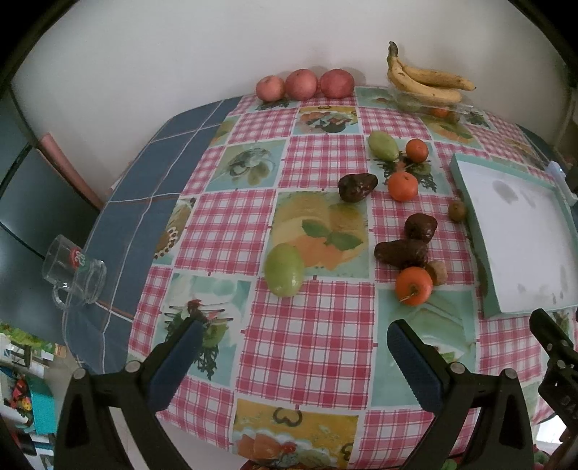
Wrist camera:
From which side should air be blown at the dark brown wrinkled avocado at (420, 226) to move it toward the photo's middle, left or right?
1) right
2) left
1)
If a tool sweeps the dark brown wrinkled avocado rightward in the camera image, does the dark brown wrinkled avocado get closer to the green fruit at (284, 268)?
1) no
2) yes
1)
